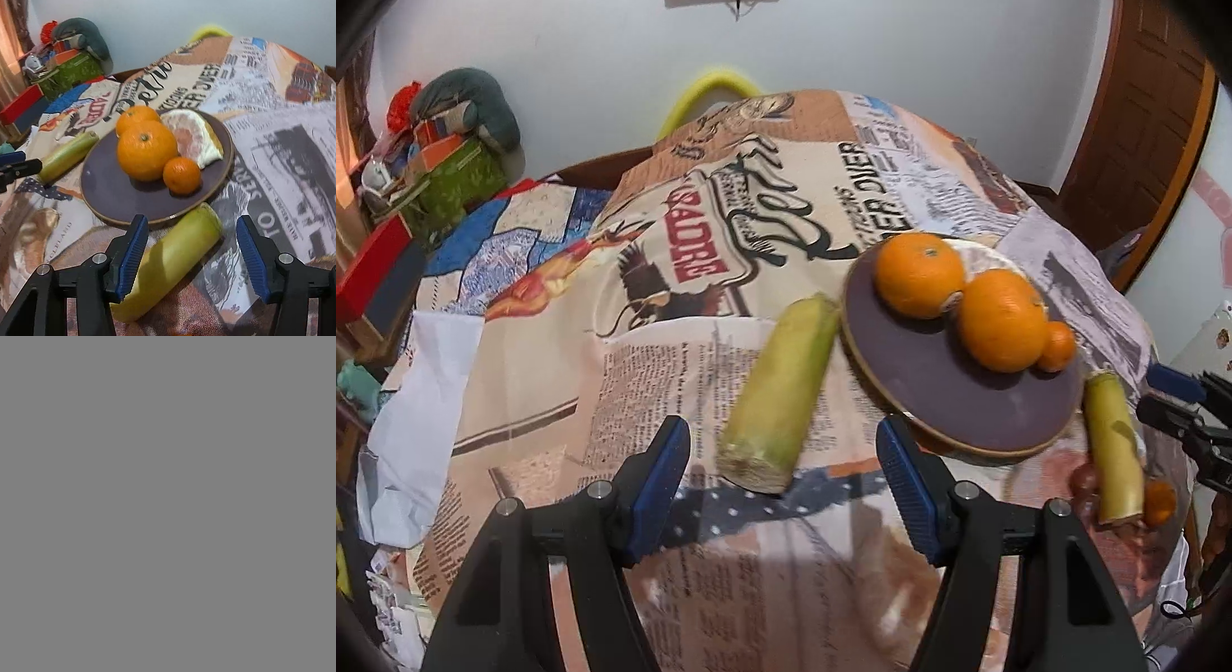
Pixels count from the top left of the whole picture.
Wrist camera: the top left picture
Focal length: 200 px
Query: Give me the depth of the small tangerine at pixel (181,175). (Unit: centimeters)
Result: 18.3 cm or so.
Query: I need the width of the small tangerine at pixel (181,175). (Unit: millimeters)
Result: Something like 35 mm.
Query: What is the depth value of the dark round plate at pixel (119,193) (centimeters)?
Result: The depth is 21.9 cm.
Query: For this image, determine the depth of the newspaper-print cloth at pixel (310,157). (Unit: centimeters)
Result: I'd say 21.6 cm.
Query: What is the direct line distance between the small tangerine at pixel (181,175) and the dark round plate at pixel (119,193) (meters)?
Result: About 0.085 m apart.
